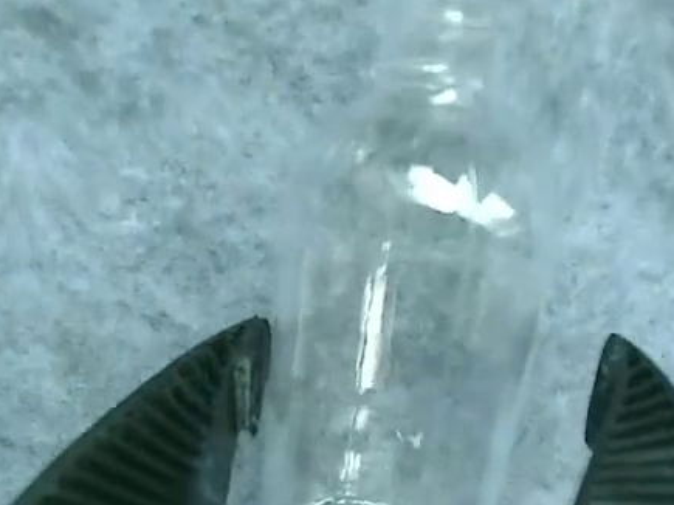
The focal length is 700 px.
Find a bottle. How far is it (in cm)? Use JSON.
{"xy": [405, 336], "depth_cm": 13.7}
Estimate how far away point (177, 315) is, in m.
0.137
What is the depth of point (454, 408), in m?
0.143
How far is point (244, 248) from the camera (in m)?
0.131
